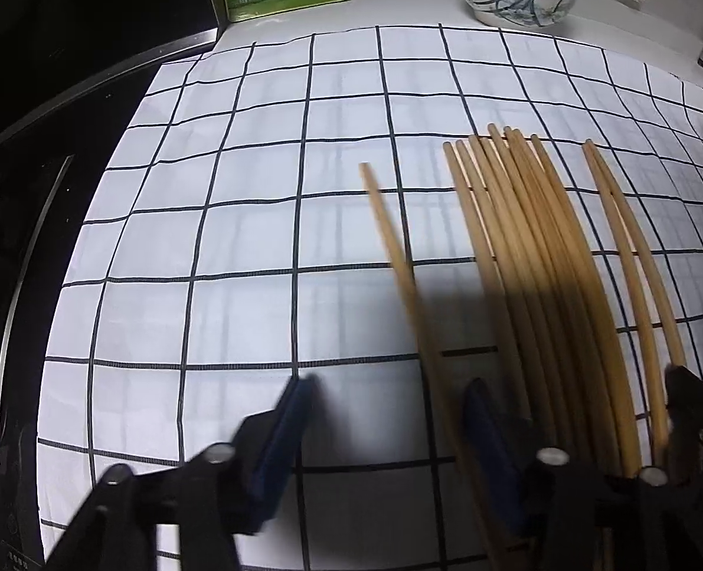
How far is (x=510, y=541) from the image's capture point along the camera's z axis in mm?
96

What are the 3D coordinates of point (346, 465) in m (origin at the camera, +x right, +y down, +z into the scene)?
(-0.003, 0.063, 0.115)

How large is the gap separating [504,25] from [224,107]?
24.9 cm

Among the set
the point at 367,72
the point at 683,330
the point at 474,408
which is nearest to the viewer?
the point at 474,408

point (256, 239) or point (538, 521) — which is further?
point (256, 239)

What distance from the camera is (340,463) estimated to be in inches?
4.56

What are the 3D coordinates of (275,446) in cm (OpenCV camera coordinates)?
(-1.9, 4.0, 8.2)

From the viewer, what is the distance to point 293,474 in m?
0.12

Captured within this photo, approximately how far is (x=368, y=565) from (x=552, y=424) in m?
0.09

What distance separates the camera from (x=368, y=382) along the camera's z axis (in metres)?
0.13

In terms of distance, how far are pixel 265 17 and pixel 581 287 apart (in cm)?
36.7

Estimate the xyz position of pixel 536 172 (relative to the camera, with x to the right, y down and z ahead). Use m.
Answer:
(0.095, -0.060, 0.164)

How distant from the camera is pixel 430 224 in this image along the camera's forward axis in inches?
6.15

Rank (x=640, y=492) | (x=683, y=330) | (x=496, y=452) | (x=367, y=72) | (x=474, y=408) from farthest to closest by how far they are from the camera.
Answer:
1. (x=367, y=72)
2. (x=683, y=330)
3. (x=474, y=408)
4. (x=496, y=452)
5. (x=640, y=492)

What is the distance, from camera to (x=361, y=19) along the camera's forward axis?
0.27 metres

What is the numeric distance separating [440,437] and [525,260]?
0.270ft

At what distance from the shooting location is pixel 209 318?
14.3 cm

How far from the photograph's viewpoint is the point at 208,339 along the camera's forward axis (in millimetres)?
139

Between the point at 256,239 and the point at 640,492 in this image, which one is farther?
the point at 256,239

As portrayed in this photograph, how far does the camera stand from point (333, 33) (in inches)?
8.73

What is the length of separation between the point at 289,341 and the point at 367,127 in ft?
0.41

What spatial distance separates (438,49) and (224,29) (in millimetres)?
223

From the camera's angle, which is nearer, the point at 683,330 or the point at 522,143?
the point at 683,330
